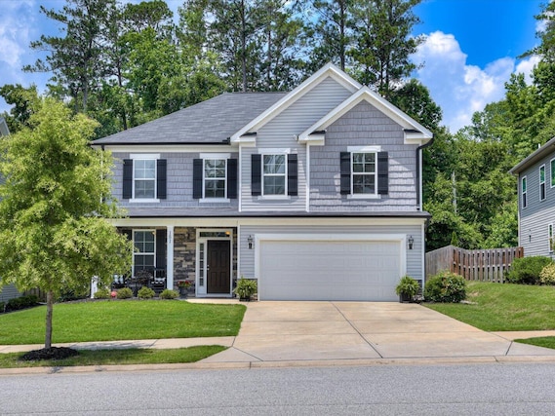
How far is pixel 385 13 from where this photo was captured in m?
37.8

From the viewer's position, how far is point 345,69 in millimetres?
40559

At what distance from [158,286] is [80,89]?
25410 millimetres

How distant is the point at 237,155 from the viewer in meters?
23.4

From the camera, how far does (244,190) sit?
73.2ft

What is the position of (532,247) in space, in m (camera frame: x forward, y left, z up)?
(29.59, -11.72, -1.84)

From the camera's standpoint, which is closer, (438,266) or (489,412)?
(489,412)

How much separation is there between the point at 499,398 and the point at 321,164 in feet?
48.7

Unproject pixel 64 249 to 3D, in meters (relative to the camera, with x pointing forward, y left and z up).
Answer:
(11.11, 3.73, -0.74)

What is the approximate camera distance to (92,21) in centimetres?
4208

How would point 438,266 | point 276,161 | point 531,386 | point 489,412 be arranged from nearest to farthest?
point 489,412
point 531,386
point 276,161
point 438,266

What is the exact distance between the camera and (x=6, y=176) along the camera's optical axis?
38.5 feet

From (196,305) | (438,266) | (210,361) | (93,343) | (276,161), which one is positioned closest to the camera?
(210,361)

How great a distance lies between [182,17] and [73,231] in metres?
36.7

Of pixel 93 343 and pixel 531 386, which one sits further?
pixel 93 343

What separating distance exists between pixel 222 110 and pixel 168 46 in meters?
18.4

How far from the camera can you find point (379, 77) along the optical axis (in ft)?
127

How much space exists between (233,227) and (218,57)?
828 inches

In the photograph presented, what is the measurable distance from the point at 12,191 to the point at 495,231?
3138 centimetres

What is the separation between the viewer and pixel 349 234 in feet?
71.0

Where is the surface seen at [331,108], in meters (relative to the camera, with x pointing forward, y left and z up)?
(22.95, -1.93, 3.57)

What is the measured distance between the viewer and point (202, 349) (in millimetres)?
11991

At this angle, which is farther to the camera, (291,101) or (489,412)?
(291,101)
